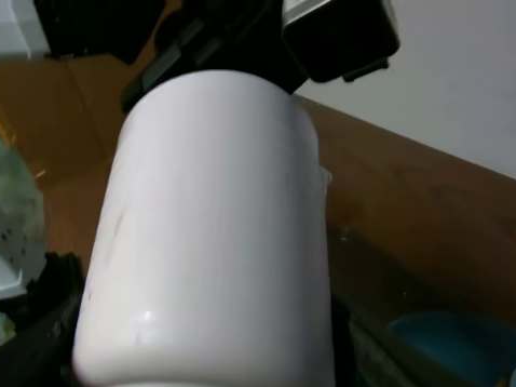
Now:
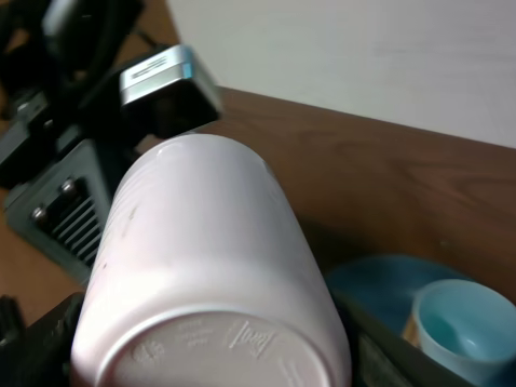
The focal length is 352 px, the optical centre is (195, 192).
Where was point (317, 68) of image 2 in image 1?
[430, 102]
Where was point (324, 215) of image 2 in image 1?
[407, 257]
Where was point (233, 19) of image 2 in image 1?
hidden
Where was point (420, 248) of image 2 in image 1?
out of view
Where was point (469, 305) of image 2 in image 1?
out of view
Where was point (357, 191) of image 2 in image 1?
[451, 241]
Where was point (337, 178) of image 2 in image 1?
[429, 222]
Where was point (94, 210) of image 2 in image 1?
hidden
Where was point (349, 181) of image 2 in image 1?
[442, 227]
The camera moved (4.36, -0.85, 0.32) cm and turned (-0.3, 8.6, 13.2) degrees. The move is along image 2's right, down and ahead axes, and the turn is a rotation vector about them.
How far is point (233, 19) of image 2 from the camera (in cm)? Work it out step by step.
Match in image 1: hidden, so can't triangulate
Depth by eye ≈ 82.9 cm
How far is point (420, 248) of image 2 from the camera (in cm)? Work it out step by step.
Match in image 1: out of view, so can't triangulate
Depth by eye ≈ 45.8 cm
